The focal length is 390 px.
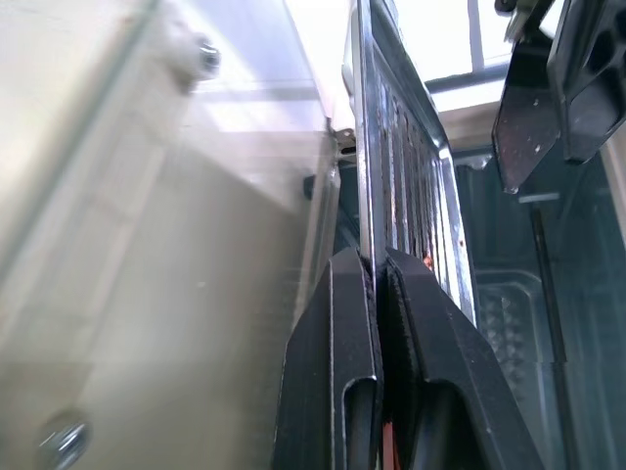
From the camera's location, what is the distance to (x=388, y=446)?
6.8cm

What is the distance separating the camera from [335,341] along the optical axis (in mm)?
63

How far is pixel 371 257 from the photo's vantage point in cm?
8.3

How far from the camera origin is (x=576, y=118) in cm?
11.6

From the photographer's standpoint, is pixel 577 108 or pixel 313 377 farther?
pixel 577 108

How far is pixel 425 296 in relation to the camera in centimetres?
7.1

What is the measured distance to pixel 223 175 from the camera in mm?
239

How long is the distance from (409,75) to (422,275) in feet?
0.419

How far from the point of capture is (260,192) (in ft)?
0.884

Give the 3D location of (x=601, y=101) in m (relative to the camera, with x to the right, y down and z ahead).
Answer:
(0.086, -0.039, 0.112)

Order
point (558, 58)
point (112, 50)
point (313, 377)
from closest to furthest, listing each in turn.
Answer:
point (313, 377), point (558, 58), point (112, 50)

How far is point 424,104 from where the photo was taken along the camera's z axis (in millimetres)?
199

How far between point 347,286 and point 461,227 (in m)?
0.176

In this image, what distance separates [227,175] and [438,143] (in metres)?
0.130

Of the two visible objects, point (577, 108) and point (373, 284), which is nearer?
point (373, 284)

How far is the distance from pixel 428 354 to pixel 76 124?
0.146 m

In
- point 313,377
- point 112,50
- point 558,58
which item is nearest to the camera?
point 313,377

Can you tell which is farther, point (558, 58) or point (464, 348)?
point (558, 58)

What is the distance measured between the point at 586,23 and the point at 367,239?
0.083 meters

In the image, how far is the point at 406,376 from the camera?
0.062 m

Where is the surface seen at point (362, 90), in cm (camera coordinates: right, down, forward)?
(1.4, -3.8, 10.1)

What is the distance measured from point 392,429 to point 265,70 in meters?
0.293

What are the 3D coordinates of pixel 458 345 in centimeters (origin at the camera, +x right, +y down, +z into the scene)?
(2.4, 1.8, 6.2)
